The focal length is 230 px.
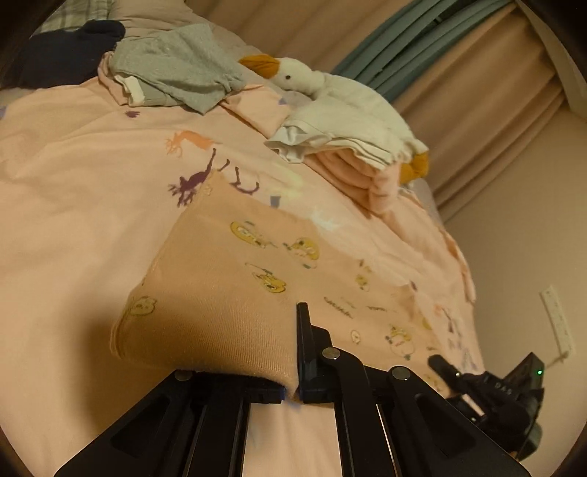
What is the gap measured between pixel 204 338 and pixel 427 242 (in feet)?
2.126

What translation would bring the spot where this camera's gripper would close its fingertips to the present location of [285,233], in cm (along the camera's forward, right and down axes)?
(9.3, -0.7, -5.1)

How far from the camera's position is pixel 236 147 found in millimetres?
296

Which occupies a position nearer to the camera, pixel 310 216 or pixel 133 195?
pixel 133 195

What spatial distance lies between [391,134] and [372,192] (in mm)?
173

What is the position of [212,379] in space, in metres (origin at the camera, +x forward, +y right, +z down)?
(0.063, -0.027, 0.044)

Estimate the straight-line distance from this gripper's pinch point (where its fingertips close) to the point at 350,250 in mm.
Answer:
232

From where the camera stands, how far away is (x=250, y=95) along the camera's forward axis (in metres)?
0.382

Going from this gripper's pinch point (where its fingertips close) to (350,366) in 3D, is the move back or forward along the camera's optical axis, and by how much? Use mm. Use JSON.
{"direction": "back", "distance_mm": 61}

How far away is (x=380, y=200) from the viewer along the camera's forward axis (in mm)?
422

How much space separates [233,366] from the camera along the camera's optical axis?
0.067m

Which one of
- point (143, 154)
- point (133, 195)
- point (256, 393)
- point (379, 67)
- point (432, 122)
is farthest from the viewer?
point (432, 122)

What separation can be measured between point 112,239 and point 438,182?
1568mm

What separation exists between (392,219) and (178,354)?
0.543 meters

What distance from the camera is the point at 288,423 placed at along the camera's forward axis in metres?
0.132

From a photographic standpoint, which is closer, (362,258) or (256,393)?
(256,393)

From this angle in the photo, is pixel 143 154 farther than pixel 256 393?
Yes

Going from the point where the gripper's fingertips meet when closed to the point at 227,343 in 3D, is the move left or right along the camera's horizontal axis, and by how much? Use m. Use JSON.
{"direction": "left", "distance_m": 0.023}

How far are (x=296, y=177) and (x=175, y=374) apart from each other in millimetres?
316

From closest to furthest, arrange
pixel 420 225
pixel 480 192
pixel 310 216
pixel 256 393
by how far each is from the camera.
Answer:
1. pixel 256 393
2. pixel 310 216
3. pixel 420 225
4. pixel 480 192

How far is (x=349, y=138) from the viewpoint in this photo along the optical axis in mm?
372

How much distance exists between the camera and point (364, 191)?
0.460 metres

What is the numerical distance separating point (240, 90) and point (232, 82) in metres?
0.028

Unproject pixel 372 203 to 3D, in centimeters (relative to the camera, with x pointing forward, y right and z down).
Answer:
(44.2, 16.5, -9.8)

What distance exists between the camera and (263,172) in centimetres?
30.5

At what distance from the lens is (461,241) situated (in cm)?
118.3

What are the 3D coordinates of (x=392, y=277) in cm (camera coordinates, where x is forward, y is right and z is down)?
(37.8, 17.9, 5.0)
